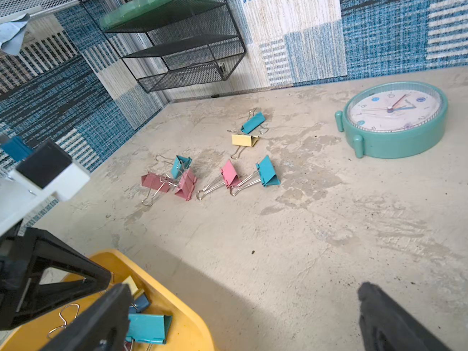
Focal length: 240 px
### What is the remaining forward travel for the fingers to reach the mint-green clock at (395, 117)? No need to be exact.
Roughly 0.26 m.

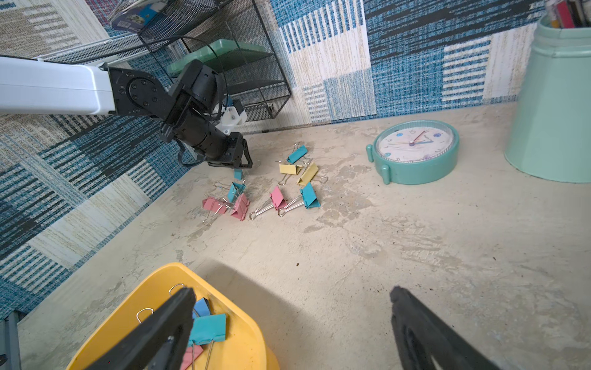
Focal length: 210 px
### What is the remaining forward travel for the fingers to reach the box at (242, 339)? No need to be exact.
Roughly 0.08 m.

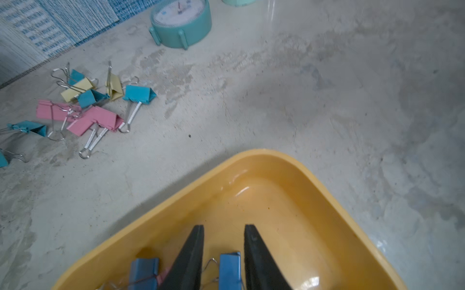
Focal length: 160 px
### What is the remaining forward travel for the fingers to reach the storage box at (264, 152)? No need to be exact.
Roughly 0.06 m.

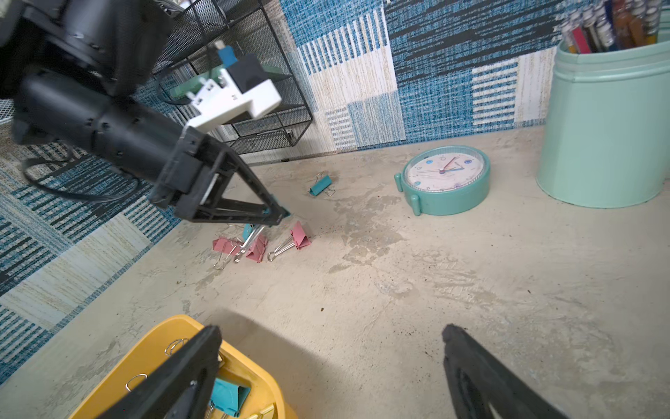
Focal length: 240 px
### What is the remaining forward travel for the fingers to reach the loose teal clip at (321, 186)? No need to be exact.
Roughly 0.43 m.

